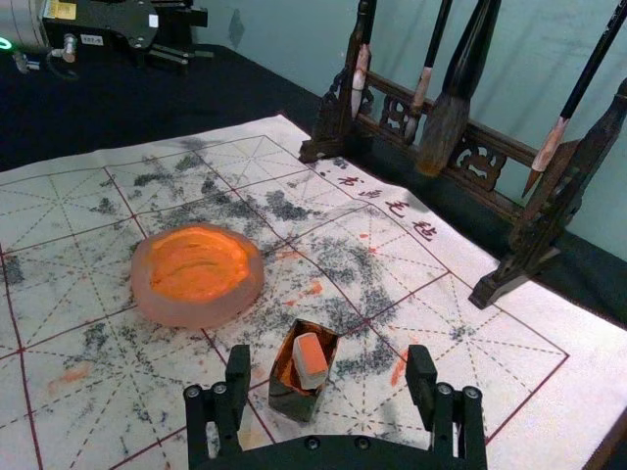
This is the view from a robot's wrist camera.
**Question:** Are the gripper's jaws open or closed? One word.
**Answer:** Open

**Question:** Which of these two is further from the camera: the spot at x=390, y=395, the spot at x=462, y=417?
**Answer:** For the spot at x=390, y=395 versus the spot at x=462, y=417, the deeper object is the spot at x=390, y=395.

**Question:** Checking: how far is the spot at x=333, y=41 from the small dark open box at x=292, y=401?
**Answer:** Straight-line distance, the spot at x=333, y=41 to the small dark open box at x=292, y=401: 54.0 centimeters.

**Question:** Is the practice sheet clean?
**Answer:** No, it's stained.

**Question:** Figure out the depth difference between the spot at x=333, y=41 and the closer block at x=312, y=357
**Answer:** How much farther the spot at x=333, y=41 is than the block at x=312, y=357 from the camera: 41.7 centimeters.

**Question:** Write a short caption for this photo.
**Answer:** A robot gripper reaches over a stained calligraphy practice sheet with brushes hanging on a stand behind it.

